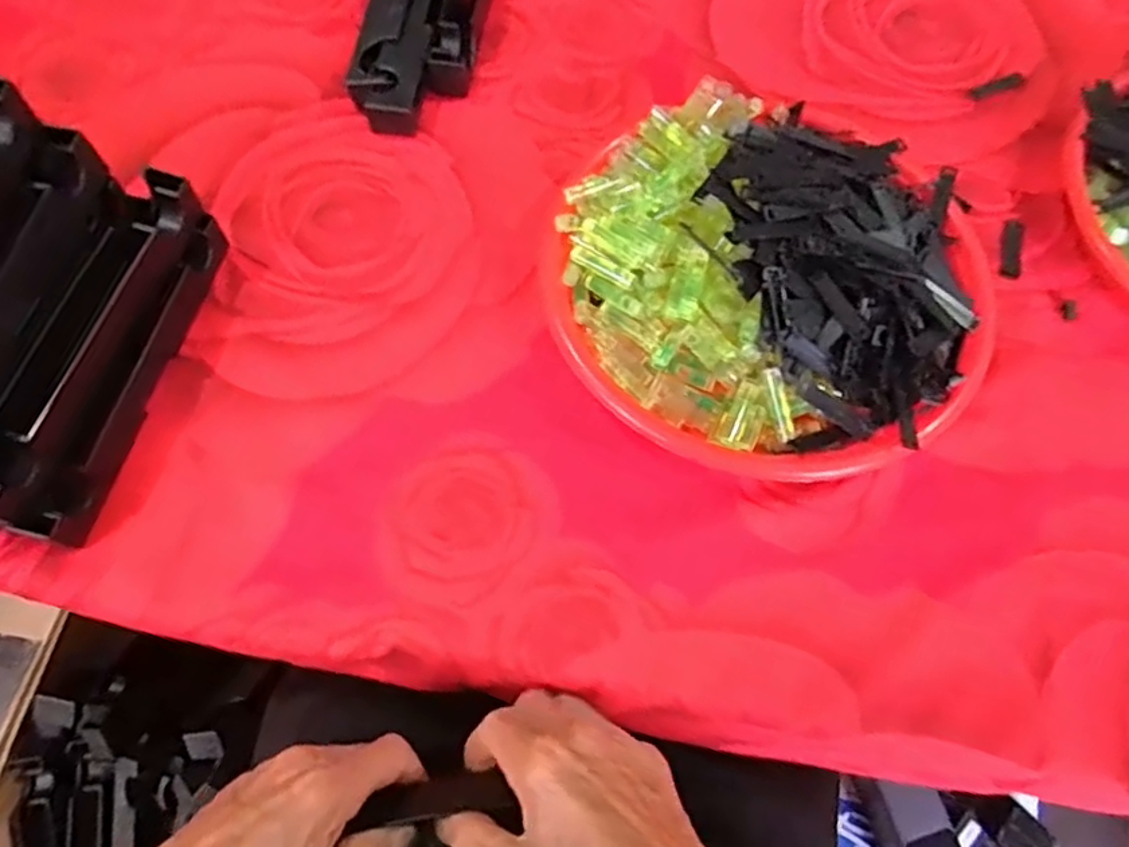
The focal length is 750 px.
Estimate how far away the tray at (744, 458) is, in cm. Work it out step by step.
Endpoints: (542, 247), (992, 362)
True size ≈ 26.2 cm
Size in the image = √((992 − 542)² + (362 − 247)²) = 464 px
Distance from the camera = focal length × true size ÷ size in the image = 750 × 26.2 ÷ 464 = 42.3 cm
